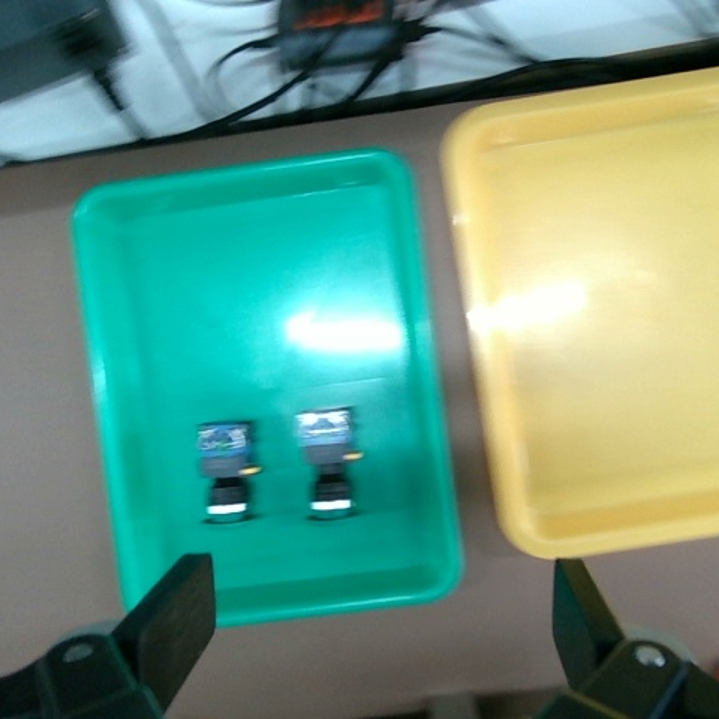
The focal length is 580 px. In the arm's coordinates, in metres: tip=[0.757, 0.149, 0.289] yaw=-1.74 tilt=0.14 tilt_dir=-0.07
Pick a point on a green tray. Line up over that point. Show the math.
Green tray: at (255, 292)
Spot straight below the gripper: (415, 446)
Error right in the picture ≈ -0.122 m
Error up in the picture ≈ 0.120 m
Picture right, in the arm's axes = (cos(yaw), sin(yaw)) = (cos(-1.74), sin(-1.74)) = (-0.168, -0.986)
Picture up, in the arm's axes = (-sin(yaw), cos(yaw)) = (0.986, -0.168)
Move = error right · picture right + error up · picture up = -0.122 · (-0.168, -0.986) + 0.120 · (0.986, -0.168) = (0.139, 0.100) m
Goal = tip + move = (0.757, 0.149) + (0.139, 0.100) = (0.896, 0.249) m
Length of the move = √(0.139² + 0.100²) = 0.171 m
Lined up before moving (within 0.02 m)? 0.171 ≥ 0.02, so no
